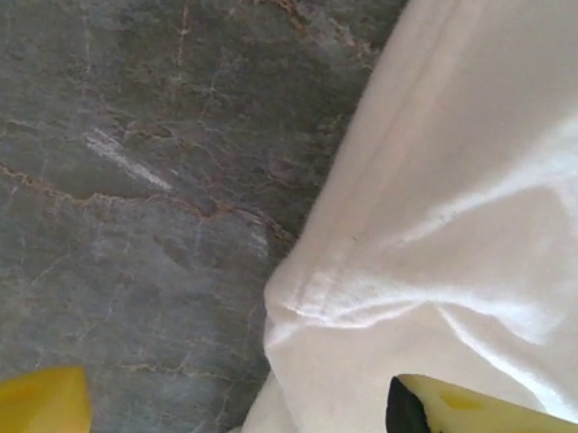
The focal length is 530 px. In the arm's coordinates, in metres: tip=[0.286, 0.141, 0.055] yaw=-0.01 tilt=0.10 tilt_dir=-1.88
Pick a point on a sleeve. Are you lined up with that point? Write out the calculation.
Sleeve: at (478, 233)
Going straight down, the gripper lands at: (241, 254)
Offset right in the picture ≈ 0.048 m
Offset up in the picture ≈ 0.017 m
Picture right, in the arm's axes = (cos(yaw), sin(yaw)) = (cos(-0.01), sin(-0.01)) = (1.000, -0.010)
Picture up, in the arm's axes = (-sin(yaw), cos(yaw)) = (0.010, 1.000)
Move = offset right × picture right + offset up × picture up = 0.048 × (1.000, -0.010) + 0.017 × (0.010, 1.000) = (0.048, 0.017) m
Target = tip + move = (0.286, 0.141) + (0.048, 0.017) = (0.334, 0.158) m
Length of the move = √(0.048² + 0.017²) = 0.051 m
Lined up (within 0.02 m)? 0.051 ≥ 0.02, so no
